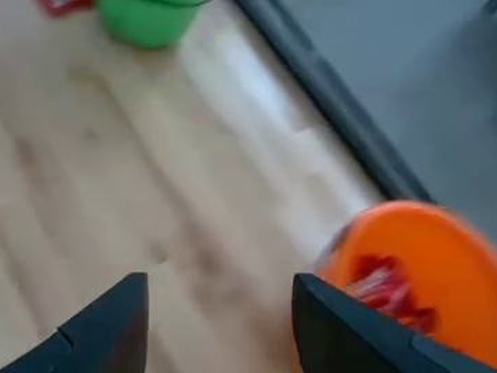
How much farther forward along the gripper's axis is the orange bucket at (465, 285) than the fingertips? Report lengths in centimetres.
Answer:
23.5 centimetres.
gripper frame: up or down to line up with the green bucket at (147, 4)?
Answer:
Up.
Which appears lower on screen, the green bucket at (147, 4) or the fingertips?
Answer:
The fingertips.
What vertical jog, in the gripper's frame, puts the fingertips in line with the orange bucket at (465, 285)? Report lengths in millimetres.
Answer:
Down by 124 millimetres.
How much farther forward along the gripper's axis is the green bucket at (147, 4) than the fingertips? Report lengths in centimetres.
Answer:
40.9 centimetres.
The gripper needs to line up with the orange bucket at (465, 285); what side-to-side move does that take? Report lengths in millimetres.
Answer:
Right by 219 millimetres.
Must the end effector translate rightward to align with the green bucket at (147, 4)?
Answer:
No.
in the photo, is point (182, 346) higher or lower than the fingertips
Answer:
Lower.
